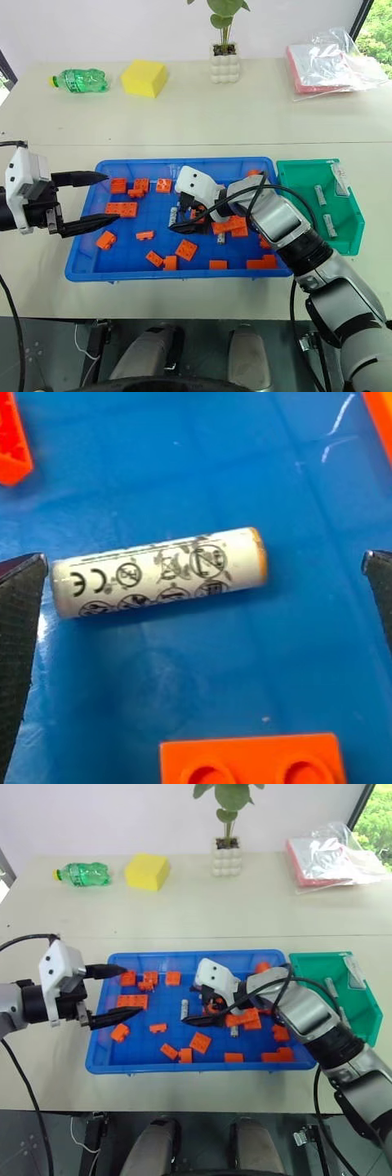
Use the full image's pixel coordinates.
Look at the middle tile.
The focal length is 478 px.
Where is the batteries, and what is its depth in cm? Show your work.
Pixel: (158, 573)
Edges: (53, 591), (266, 555)
Size in pixels = sqrt((266 - 53)**2 + (591 - 555)**2) = 216 px
Physical size ~ 4.9 cm
Depth = focal length * physical size / size in pixels = 478 * 4.9 / 216 = 10.8 cm
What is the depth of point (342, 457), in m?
0.128
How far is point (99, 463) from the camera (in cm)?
13.5
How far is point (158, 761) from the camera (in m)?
0.101
